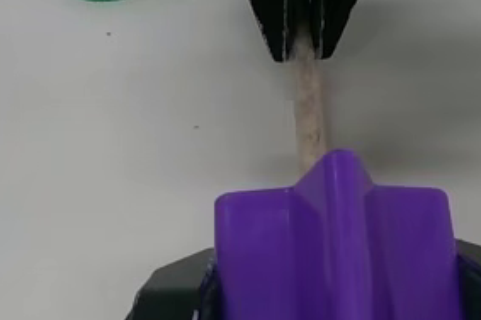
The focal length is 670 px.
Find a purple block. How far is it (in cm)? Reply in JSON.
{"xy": [339, 264], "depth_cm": 7.3}
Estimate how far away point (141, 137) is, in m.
0.12
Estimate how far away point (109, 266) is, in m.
0.11
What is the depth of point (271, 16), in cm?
9.8
